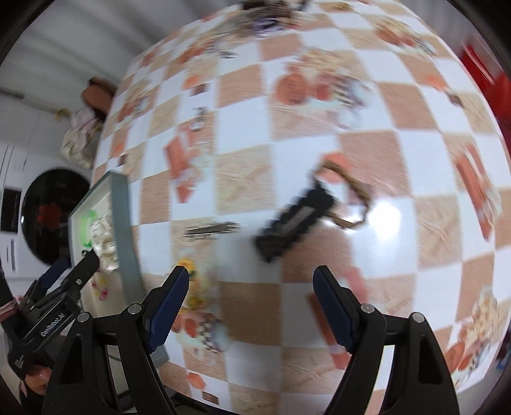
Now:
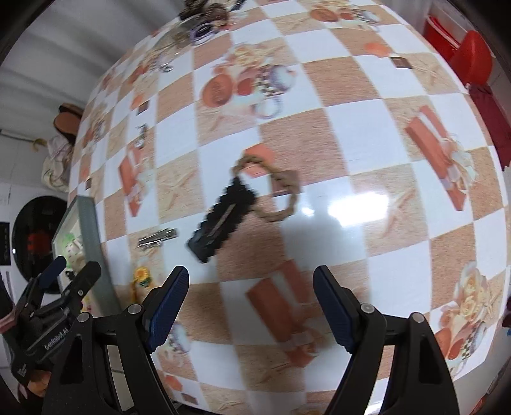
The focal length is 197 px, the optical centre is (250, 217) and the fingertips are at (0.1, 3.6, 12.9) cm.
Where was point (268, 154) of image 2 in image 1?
[345, 164]
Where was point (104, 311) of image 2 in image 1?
[129, 300]
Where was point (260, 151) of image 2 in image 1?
[338, 159]
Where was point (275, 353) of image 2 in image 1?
[321, 356]
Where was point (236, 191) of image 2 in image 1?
[316, 195]
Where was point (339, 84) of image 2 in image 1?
[407, 110]
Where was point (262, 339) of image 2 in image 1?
[312, 342]
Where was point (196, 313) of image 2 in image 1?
[245, 313]
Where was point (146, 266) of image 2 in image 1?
[191, 258]
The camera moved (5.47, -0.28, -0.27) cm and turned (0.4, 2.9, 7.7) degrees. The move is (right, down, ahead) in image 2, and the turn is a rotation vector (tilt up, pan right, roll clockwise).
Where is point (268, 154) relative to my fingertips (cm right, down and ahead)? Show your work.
Same point in image 1: (345, 164)
Lens distortion: too large to triangulate
Depth ≈ 16.4 cm
Right of the camera ≈ 1.6 cm
Down from the camera ≈ -5.5 cm
Offset = (right, down, depth) - fingertips = (1.6, -5.5, 16.4) - (0.1, 3.6, 12.9) = (1.5, -9.1, 3.5) cm
Would closing now pinch that exact spot? no
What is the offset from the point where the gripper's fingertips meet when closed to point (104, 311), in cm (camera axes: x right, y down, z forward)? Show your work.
Same point in image 1: (129, 300)
Lens distortion: too large to triangulate
Depth ≈ 19.3 cm
Right of the camera ≈ -20.1 cm
Down from the camera ≈ 13.0 cm
Offset = (right, down, depth) - fingertips = (-20.1, 13.0, 19.3) - (0.1, 3.6, 12.9) = (-20.2, 9.4, 6.4) cm
Would closing now pinch that exact spot? no
